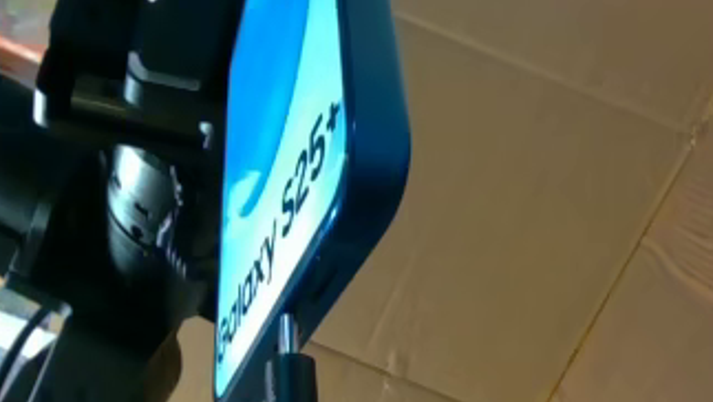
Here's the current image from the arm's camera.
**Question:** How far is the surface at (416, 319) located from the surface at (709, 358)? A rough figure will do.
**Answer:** I get 34 cm.

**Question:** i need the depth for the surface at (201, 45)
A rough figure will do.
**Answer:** The surface at (201, 45) sits about 18 cm away.

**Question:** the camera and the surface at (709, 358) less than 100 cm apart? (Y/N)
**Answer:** Y

